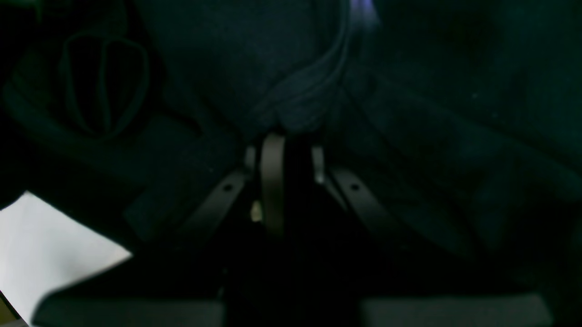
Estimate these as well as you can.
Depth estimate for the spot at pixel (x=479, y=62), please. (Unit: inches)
About 3.7 in.
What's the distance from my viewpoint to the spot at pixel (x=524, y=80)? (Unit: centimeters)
9.3 cm or so.
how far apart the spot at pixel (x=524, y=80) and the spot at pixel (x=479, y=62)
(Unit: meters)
Approximately 0.018 m.
